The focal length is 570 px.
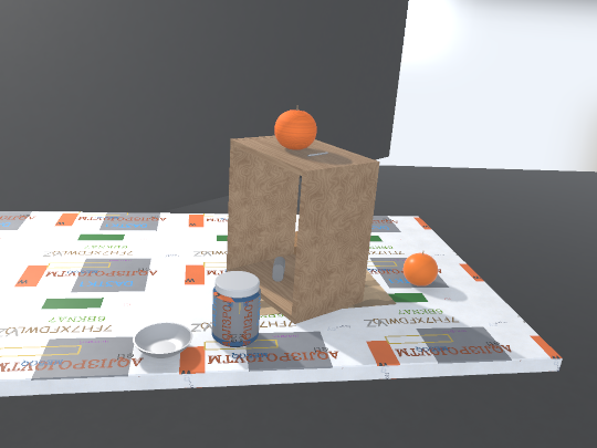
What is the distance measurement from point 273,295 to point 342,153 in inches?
12.06

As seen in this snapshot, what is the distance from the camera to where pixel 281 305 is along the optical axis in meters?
1.077

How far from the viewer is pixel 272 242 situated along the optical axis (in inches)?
49.50

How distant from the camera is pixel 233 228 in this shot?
118.1cm

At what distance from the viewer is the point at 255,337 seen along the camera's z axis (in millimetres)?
972

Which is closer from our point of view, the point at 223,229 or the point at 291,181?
the point at 291,181

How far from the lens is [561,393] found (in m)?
2.396

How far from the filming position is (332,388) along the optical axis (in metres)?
2.324

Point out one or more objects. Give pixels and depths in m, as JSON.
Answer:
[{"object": "jar", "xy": [236, 309], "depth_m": 0.926}, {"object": "bowl", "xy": [163, 340], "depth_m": 0.957}]

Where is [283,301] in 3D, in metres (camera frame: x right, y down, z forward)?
(-0.029, 0.148, 1.093)

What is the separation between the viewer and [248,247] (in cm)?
122.0

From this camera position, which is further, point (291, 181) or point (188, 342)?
point (291, 181)

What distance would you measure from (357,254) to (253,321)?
9.86 inches

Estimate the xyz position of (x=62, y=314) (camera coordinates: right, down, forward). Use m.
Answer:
(-0.417, 0.160, 1.019)

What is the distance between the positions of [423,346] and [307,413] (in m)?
1.293

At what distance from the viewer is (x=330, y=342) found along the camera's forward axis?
0.992 metres

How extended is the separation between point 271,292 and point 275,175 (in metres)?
0.250

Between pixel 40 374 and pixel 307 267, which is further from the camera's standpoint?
pixel 307 267
